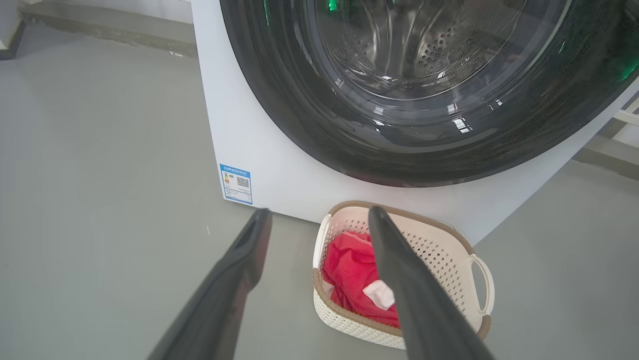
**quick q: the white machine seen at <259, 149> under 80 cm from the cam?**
Yes

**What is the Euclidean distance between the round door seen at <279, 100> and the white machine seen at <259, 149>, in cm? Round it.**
My estimate is 14 cm.

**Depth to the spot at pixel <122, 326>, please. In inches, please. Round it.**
16 in, roughly.

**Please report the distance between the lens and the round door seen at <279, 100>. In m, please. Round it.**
0.35 m, roughly.

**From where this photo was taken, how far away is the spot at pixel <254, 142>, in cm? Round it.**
It's about 45 cm away.

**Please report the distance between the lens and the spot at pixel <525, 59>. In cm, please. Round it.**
I'd say 28 cm.

